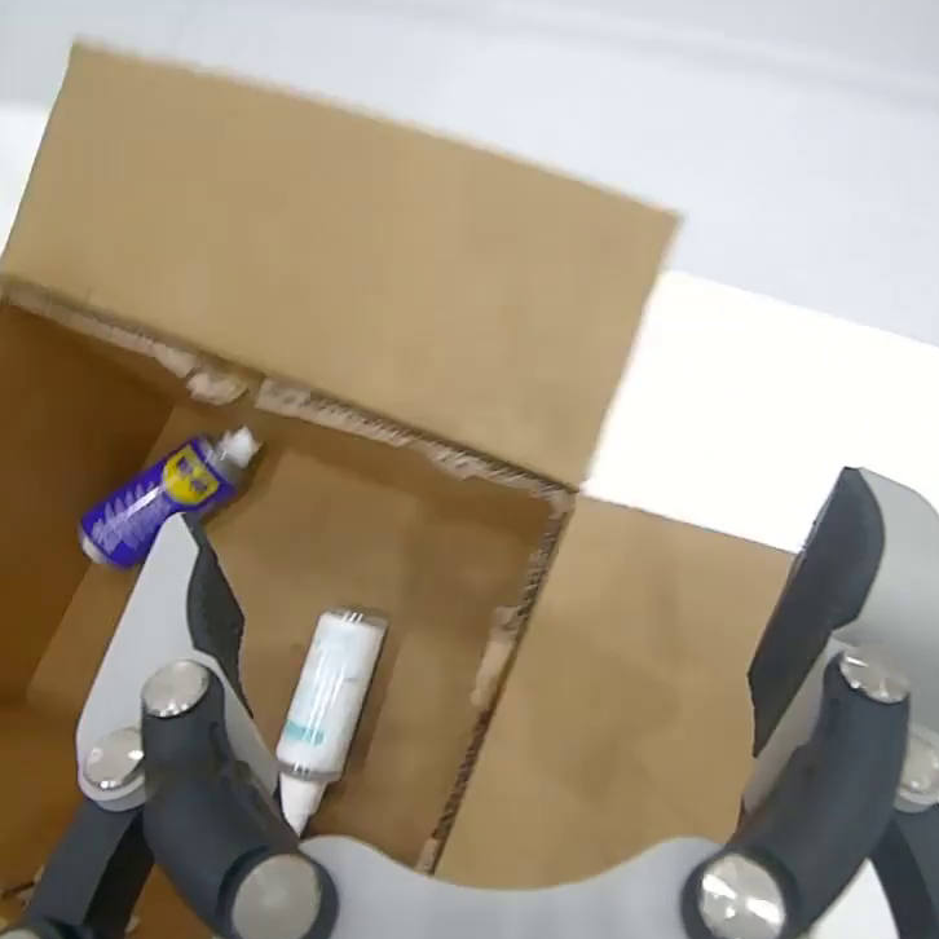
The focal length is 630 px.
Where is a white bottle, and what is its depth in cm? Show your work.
Position in the image: (336, 692)
Edges: (289, 709), (356, 730)
Span in pixels = sqrt((356 - 289)^2 + (730 - 709)^2) = 70 px
True span: about 3.8 cm
Distance from the camera = focal length * true span / span in pixels = 630 * 3.8 / 70 = 34.2 cm
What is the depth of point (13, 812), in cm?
28.2
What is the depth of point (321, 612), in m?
0.392
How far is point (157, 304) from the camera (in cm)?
27.7
